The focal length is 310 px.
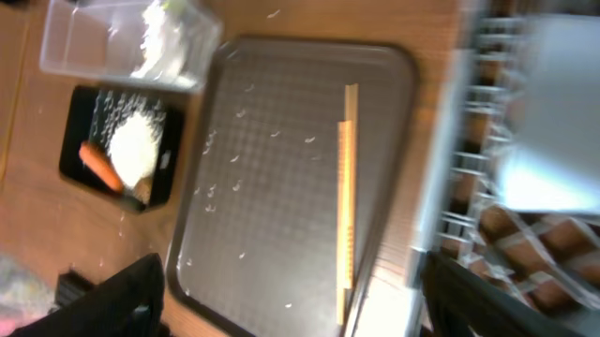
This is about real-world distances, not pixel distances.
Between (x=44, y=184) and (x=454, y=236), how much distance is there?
0.825 meters

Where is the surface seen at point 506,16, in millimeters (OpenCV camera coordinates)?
(206, -148, 295)

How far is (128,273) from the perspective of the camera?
7.5 cm

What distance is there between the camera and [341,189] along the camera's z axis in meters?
0.366

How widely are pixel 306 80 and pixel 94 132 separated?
46.6 centimetres

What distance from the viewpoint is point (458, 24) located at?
0.322 meters

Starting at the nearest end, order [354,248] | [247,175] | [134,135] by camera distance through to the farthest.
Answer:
[354,248]
[247,175]
[134,135]

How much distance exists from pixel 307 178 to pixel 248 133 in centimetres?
11.2

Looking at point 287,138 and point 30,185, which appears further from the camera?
point 30,185

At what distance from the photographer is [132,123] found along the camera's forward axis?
0.549 meters

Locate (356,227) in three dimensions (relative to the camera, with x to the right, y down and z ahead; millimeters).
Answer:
(70, 72, 356)

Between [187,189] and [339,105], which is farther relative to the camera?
[187,189]

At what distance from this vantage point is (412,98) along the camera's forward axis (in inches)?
13.30

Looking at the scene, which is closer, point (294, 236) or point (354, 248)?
point (354, 248)

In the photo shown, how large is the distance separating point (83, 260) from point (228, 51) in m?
0.505

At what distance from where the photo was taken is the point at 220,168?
0.453 metres

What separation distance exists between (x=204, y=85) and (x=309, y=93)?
0.176 meters

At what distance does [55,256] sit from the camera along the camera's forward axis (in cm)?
64.8

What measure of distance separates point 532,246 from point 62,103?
2.824 ft

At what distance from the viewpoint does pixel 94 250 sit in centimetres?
58.8

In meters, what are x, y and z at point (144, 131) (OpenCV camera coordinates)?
(-0.268, -0.062, 0.533)

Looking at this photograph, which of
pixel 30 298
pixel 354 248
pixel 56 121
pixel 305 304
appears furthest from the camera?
pixel 30 298

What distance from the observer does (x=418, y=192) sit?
13.01 inches
